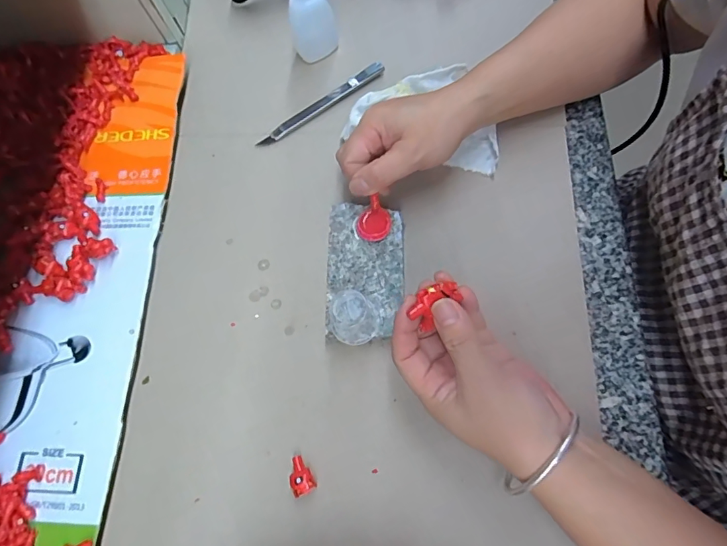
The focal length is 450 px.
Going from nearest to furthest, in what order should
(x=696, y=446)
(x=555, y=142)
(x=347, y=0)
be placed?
(x=696, y=446)
(x=555, y=142)
(x=347, y=0)

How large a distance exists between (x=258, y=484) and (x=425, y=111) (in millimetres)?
299

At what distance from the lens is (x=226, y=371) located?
1.188 feet

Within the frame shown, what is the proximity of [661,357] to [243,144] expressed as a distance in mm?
403

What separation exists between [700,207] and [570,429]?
0.151 meters

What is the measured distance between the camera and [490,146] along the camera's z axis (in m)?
0.398

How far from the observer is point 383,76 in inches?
17.52

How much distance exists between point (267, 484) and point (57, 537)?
15.2 cm

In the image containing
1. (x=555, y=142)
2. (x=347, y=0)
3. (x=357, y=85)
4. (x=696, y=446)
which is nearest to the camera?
(x=696, y=446)

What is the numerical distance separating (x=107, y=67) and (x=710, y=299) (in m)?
0.560

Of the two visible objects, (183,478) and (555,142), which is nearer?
(183,478)

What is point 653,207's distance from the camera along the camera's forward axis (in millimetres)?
318

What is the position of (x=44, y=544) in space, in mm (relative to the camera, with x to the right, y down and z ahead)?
(-227, 193, 319)

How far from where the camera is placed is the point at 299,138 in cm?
43.2

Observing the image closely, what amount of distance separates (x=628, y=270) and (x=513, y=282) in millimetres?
87

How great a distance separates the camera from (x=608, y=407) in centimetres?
32.2

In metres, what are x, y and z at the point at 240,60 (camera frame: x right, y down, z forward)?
(-0.134, -0.231, 0.489)

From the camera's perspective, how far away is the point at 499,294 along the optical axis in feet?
1.188

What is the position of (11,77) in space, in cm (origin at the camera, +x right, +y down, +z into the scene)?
(-36.0, -20.0, 46.0)

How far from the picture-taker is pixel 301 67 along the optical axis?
0.469 meters

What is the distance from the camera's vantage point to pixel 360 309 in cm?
34.7

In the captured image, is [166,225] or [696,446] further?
[166,225]

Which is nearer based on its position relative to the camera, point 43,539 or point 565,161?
point 43,539
